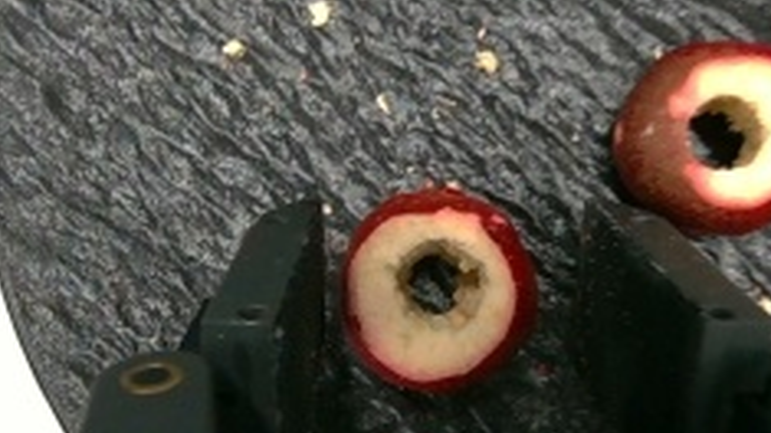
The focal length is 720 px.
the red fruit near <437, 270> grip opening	27 millimetres
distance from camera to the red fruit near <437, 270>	112 millimetres
